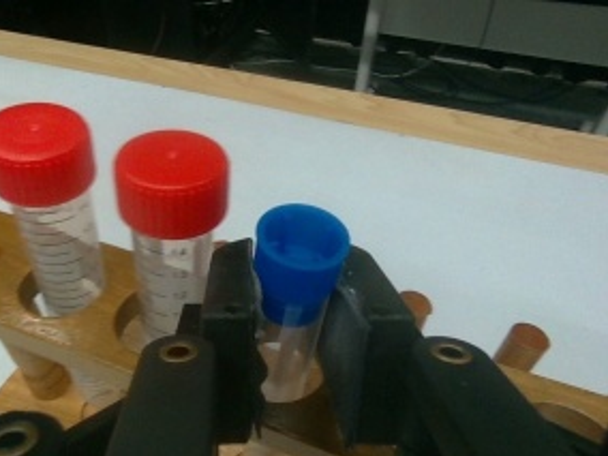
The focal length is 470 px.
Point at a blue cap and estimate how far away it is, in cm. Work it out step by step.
Pixel: (302, 236)
Opposite edges: (301, 206), (301, 324)
Size in the image = 324 - 206 = 118 px
Physical size ~ 2.0 cm
Depth = focal length * physical size / size in the image = 470 * 2.0 / 118 = 8.0 cm
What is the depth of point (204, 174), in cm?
7.9
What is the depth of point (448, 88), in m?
1.710
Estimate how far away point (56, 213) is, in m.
0.093
